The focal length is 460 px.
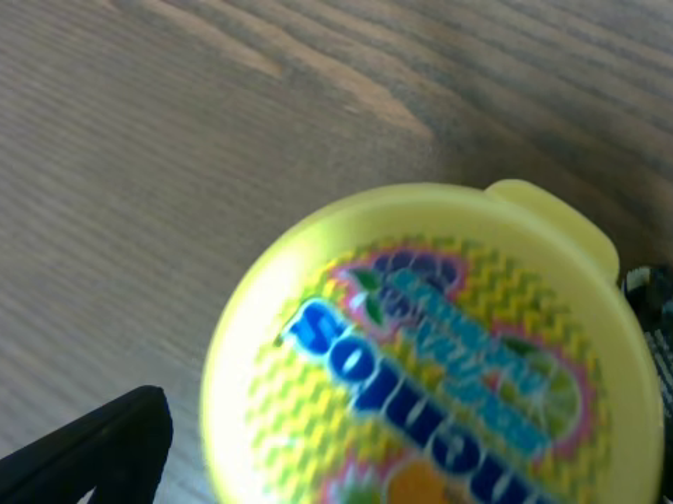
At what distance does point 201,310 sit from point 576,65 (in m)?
0.156

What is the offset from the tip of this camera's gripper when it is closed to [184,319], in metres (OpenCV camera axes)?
(-0.055, -0.012, 0.053)

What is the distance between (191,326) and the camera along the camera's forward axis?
0.147 m

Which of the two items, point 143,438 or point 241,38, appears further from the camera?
point 241,38

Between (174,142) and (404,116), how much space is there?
8.2 centimetres

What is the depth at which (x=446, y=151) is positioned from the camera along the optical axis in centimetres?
15.4

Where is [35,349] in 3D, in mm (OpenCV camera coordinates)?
(-94, 31, 150)

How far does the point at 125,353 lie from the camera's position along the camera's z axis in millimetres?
147

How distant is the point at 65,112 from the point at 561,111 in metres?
0.179

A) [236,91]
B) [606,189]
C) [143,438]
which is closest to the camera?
[143,438]

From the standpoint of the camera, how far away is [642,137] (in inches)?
5.82

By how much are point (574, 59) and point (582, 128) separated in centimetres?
2.8

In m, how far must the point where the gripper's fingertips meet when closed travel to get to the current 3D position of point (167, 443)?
0.045

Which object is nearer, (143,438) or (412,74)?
(143,438)

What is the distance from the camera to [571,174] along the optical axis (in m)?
0.147

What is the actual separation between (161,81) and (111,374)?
0.104 m

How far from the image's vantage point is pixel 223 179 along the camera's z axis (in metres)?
0.160

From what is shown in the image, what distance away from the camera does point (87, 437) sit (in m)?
0.076

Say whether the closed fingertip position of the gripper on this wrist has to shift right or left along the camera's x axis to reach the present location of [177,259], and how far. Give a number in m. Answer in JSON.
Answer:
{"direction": "left", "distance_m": 0.059}

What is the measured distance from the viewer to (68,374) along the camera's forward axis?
14.7 cm

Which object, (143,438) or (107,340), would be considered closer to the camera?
(143,438)

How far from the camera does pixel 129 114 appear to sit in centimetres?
17.1

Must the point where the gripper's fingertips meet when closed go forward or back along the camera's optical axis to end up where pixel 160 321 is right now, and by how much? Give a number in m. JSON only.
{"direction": "forward", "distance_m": 0.054}

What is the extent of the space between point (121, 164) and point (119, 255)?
0.109ft

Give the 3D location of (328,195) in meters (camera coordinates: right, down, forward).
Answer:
(-0.002, -0.019, 0.154)

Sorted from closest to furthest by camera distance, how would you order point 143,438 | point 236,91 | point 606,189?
point 143,438 < point 606,189 < point 236,91

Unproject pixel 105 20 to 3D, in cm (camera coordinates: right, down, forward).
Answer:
(-8.9, -9.0, 18.4)
